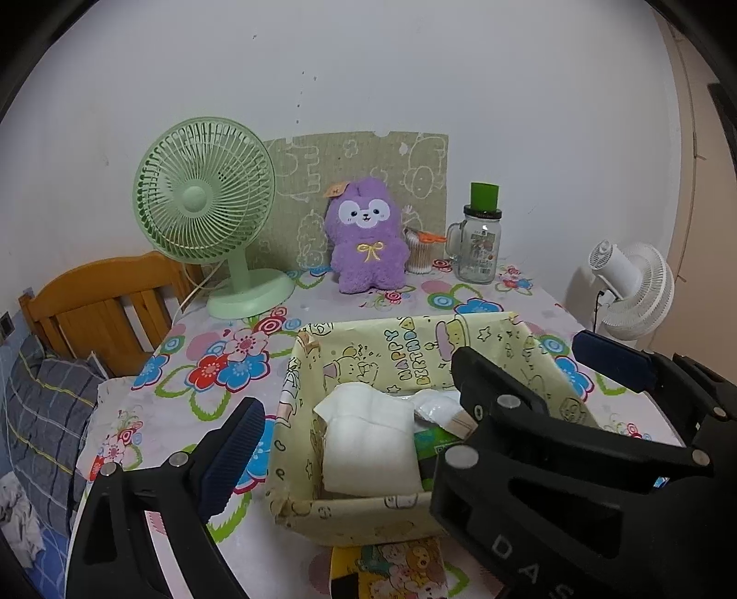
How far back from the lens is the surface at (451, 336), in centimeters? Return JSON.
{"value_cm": 23.8}

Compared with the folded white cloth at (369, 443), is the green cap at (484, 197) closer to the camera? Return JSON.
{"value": false}

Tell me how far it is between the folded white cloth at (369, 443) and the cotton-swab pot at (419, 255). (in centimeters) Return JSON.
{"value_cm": 41.5}

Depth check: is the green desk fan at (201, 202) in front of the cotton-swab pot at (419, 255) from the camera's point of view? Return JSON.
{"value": true}

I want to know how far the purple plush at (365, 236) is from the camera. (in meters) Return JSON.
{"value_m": 0.457}

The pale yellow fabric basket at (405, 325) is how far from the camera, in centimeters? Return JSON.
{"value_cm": 23.1}

